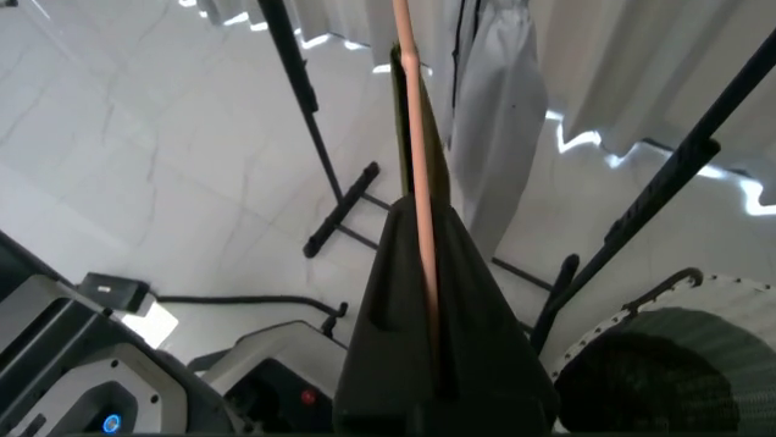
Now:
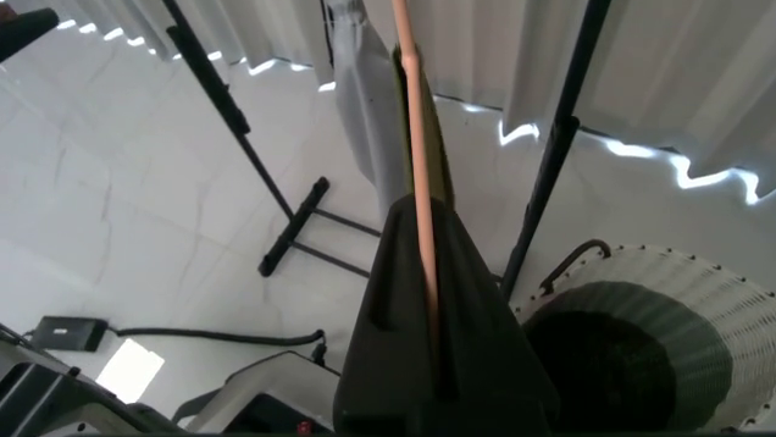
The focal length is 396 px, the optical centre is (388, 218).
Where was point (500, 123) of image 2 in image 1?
[560, 130]
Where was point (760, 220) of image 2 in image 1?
out of view
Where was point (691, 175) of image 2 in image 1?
[762, 201]
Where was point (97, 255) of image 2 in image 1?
[140, 217]
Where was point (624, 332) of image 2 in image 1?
[683, 359]
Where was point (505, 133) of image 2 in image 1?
[566, 140]
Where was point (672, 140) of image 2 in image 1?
[746, 163]
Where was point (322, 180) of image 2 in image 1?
[373, 165]
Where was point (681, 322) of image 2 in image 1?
[756, 359]
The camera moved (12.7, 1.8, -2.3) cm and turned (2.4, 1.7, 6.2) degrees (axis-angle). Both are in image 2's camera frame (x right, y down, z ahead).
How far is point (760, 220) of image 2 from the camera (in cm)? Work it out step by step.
Same point in image 1: out of view, so can't triangulate
Estimated depth: about 118.1 cm
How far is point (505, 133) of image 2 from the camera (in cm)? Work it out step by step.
Same point in image 1: (566, 140)
Lens distortion: small
Without the rotation = (566, 140) rotated by (-2.4, -1.7, -6.2) degrees = (542, 140)
Parallax in x = 542 - 505 = 37 px
Pixels from centre = 542 - 388 = 154 px
Depth = (focal length * move right - pixels from centre * move ahead) / parallax = (396 * 12.7 - 154 * (-2.3)) / 37 = (5029.2 - (-354.2)) / 37 = 5383.4 / 37 = 145.5 cm
